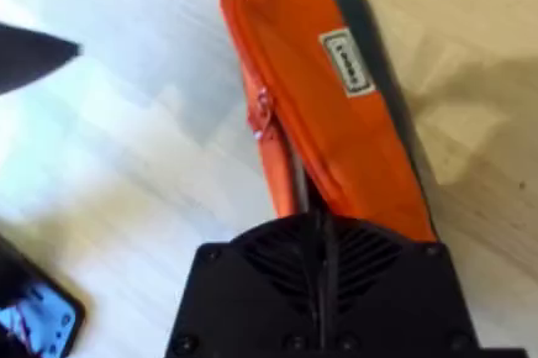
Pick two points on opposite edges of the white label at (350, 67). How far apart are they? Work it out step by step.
True size ≈ 3.7 cm
Edge pixels: (332, 30), (364, 95)
Size in pixels = sqrt((364 - 332)^2 + (95 - 30)^2) = 72 px
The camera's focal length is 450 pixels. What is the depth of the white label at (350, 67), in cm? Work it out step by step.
Depth = focal length * true size / size in pixels = 450 * 3.7 / 72 = 23.1 cm
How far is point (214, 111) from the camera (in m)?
0.322
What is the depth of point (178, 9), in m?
0.317
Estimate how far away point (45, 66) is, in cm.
23.7
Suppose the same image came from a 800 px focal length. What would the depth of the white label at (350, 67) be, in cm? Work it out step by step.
Depth = focal length * true size / size in pixels = 800 * 3.7 / 72 = 41.1 cm
